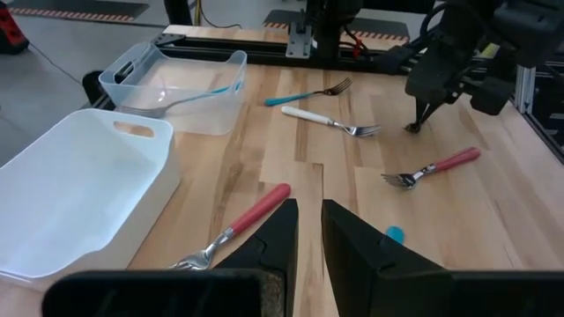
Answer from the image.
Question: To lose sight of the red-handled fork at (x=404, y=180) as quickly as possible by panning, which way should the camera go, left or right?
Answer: Left

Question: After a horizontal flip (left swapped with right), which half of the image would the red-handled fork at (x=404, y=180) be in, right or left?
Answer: Left

